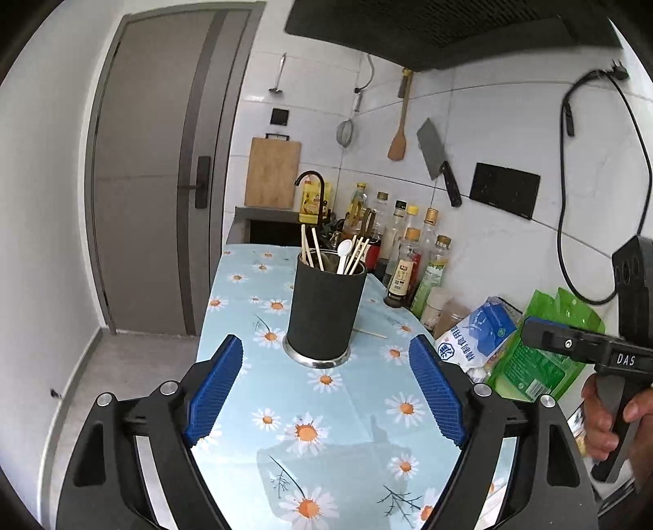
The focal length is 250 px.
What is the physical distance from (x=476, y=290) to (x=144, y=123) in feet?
5.281

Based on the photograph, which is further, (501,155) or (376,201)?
(376,201)

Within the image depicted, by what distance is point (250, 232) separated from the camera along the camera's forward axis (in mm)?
1030

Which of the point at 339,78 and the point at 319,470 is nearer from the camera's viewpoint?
the point at 319,470

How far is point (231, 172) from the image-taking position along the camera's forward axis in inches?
46.08

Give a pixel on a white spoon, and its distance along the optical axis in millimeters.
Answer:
(344, 250), 414 millimeters

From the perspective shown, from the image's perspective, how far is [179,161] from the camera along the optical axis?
1.071m

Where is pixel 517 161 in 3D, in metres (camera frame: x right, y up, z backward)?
(0.380, 0.223, -0.362)

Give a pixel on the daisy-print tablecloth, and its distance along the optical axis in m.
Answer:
(359, 412), 0.316 m

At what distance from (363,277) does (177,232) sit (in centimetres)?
126.2

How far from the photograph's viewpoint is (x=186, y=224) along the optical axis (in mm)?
1224

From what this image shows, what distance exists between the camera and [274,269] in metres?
0.712

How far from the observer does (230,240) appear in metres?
0.886

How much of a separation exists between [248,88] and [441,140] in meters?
1.014

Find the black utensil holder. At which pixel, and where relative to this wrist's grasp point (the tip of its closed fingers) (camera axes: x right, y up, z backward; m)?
(325, 310), offset (-0.004, -0.019, -0.227)

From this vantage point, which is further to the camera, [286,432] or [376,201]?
[376,201]

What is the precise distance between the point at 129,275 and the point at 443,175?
1.694 metres

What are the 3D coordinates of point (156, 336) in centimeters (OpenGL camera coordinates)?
(-121.4, -45.3, -144.3)

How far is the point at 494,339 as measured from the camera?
36.4cm

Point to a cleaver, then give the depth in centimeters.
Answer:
(439, 161), 57.6 centimeters

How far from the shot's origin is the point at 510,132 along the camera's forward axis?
0.362 m
